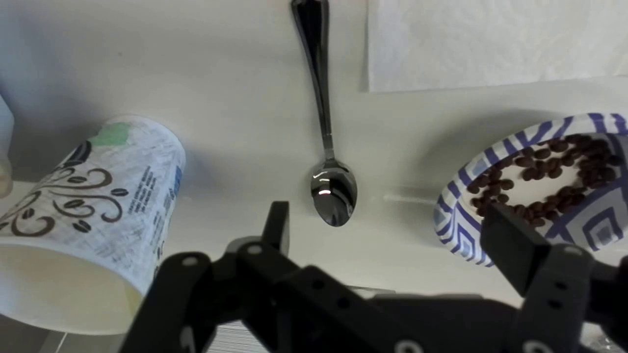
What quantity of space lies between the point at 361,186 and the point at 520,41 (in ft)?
0.455

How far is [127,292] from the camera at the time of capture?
200 mm

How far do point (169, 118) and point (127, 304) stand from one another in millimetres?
117

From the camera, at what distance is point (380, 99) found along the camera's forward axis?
0.743ft

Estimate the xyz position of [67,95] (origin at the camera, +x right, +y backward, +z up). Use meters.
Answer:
(-0.158, -0.228, 0.052)

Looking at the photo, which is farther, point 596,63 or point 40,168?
point 40,168

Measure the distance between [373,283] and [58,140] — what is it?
0.306 m

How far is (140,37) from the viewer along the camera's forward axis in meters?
0.202

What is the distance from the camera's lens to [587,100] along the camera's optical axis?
0.734 ft

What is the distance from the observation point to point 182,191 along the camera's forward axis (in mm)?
287

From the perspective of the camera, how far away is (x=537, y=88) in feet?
0.718

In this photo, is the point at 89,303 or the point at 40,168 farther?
the point at 40,168

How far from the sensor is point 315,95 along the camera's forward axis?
0.733ft

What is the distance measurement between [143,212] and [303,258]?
0.608 ft

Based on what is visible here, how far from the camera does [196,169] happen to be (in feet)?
0.889

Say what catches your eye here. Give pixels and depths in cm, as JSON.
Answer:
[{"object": "bowl", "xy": [464, 232], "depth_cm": 27.9}, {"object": "spoon", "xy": [335, 198], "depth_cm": 25.9}, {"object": "white patterned cup", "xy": [108, 191], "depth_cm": 18.3}]

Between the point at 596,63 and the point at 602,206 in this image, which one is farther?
the point at 602,206

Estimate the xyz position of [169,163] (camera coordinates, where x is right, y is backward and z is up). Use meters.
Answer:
(-0.094, -0.230, 0.009)
